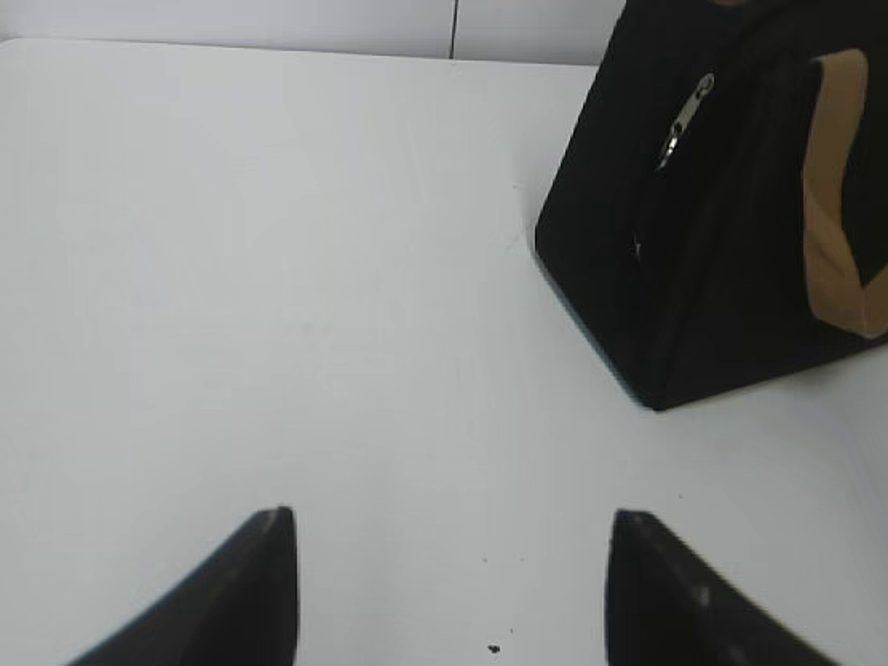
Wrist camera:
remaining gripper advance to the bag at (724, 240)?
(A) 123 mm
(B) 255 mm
B
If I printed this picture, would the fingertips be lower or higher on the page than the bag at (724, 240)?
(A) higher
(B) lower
B
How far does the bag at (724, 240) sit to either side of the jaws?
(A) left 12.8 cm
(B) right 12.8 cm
B
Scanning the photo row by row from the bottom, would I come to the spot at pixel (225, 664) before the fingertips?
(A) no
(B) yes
B
